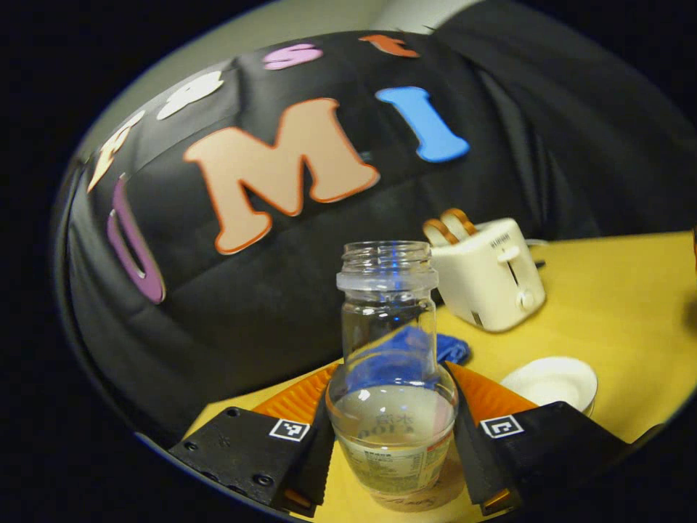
Prompt: Between the point at (418, 90) and the point at (414, 416), what's closest to the camera?
Response: The point at (414, 416), I think.

Prompt: How far into the scene is the point at (304, 333), counting from the camera (cm)?
Response: It's about 43.8 centimeters away.

Prompt: Who's farther from the camera here, the point at (209, 196) or the point at (432, 111)?
Response: The point at (432, 111) is further away.

Prompt: Please tell me the depth of the point at (539, 181) as seen from the camera. Report lengths in cm.
Response: Roughly 40.3 centimeters from the viewpoint.

Prompt: Under 71 centimeters from the camera, the point at (305, 274)? Answer yes or no.
Response: Yes

